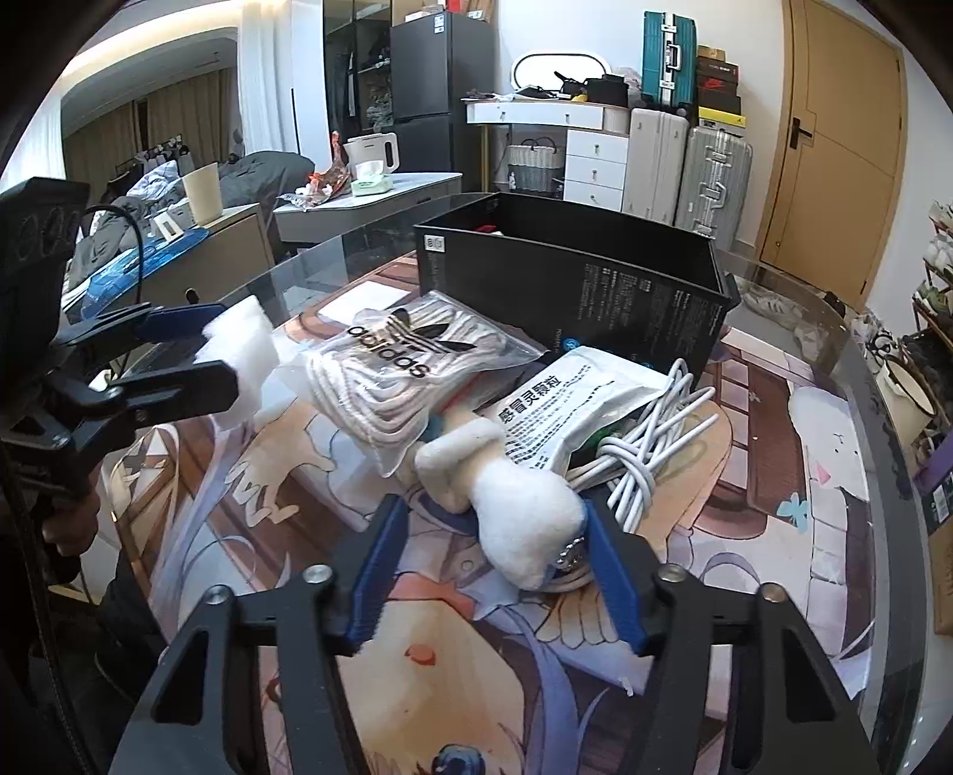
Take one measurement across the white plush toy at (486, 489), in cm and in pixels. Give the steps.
Real span: about 5.5 cm
Opposite edges: (429, 442), (561, 550)
Apparent span = sqrt((561 - 429)^2 + (550 - 442)^2) = 171 px
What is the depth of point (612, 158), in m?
1.526
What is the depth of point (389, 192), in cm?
102.4
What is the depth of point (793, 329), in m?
0.301
